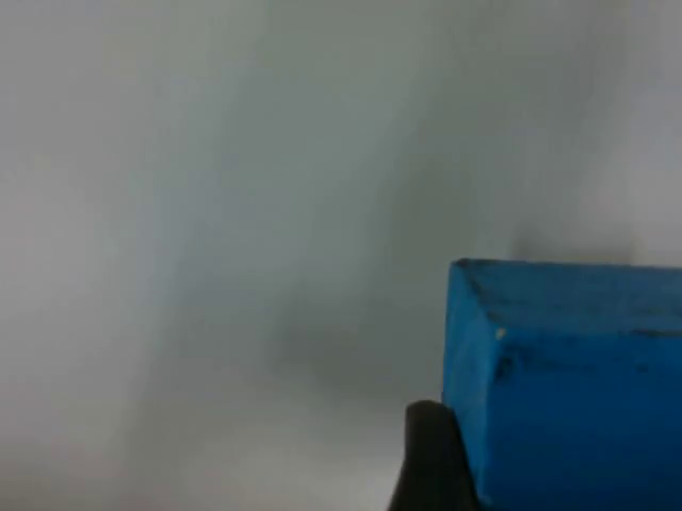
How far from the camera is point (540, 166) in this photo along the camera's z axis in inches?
7.10

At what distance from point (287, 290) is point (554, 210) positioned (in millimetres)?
77

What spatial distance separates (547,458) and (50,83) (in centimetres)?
16.8

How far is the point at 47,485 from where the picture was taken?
0.559 ft

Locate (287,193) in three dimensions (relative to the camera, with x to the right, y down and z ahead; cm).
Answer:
(-1.5, -2.3, 18.2)

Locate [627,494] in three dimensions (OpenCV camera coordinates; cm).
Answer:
(4.3, 3.3, 9.7)

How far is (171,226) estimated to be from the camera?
18.1cm

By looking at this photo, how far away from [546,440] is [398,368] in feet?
0.255

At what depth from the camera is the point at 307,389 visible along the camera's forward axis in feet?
0.568

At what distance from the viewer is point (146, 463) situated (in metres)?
0.171

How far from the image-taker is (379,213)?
0.181 m

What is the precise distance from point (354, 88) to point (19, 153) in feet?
0.317

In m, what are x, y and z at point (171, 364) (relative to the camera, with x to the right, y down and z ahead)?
(-0.045, 0.024, 0.175)

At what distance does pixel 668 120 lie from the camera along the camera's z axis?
0.565ft

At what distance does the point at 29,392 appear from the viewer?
175 mm

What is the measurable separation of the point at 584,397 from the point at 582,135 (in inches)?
4.07

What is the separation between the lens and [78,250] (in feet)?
0.594

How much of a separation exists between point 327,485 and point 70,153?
11.7cm
